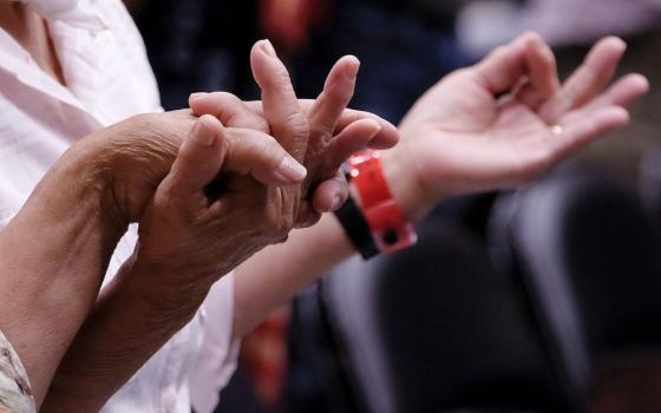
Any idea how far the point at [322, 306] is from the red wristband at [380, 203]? approx 9.3 in
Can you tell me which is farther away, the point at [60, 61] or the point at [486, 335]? The point at [486, 335] is the more distant one.
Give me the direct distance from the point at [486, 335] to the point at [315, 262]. It comes to 13.4 in.
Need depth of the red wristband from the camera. Close to 38.2 in.
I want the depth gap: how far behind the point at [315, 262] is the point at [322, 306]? My estimate is 8.7 in.
